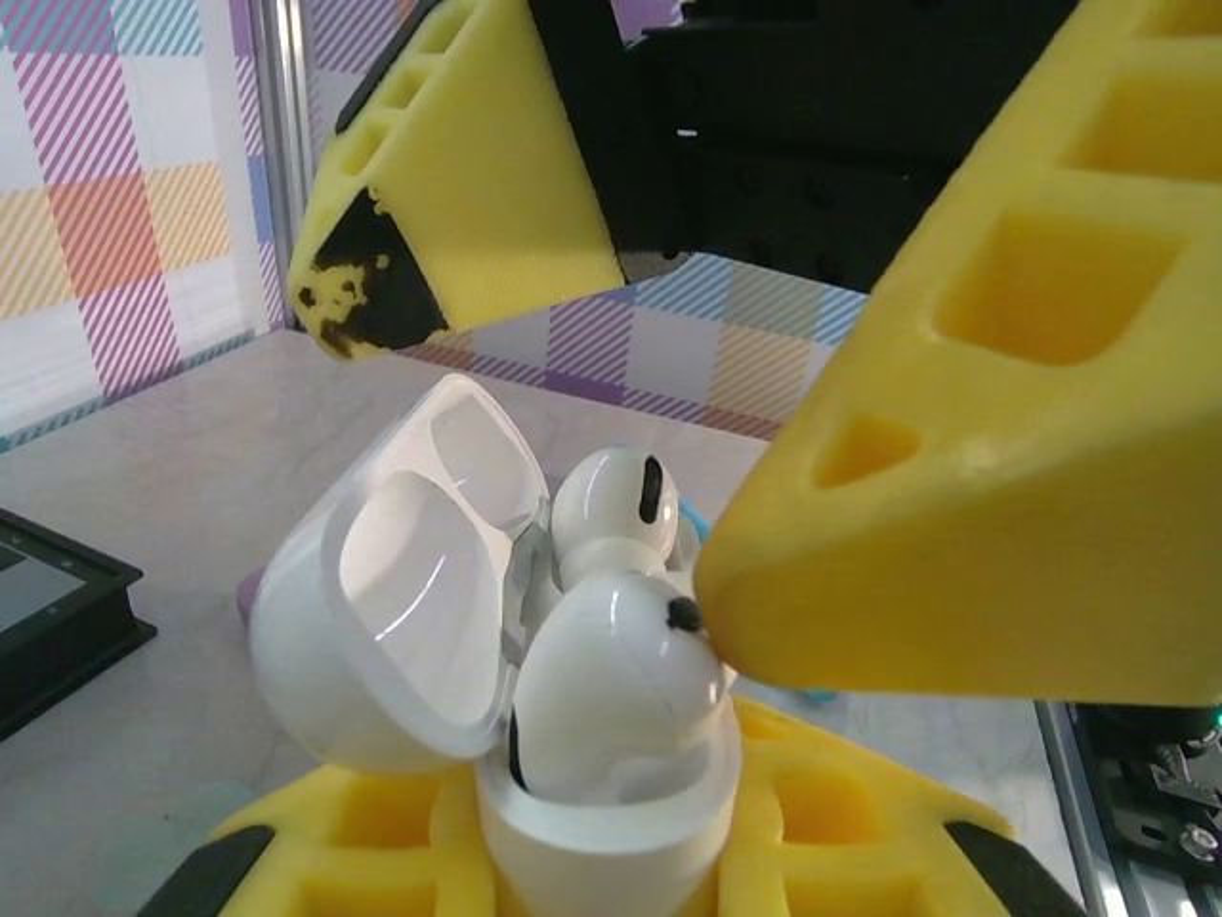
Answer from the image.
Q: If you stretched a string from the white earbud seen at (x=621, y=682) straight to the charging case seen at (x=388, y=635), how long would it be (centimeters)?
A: 1.8 cm
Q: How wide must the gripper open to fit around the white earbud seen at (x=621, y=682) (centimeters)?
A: 1.5 cm
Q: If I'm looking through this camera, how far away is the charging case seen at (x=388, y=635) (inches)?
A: 2.2 in
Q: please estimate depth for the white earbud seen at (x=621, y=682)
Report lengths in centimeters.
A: 5.0 cm
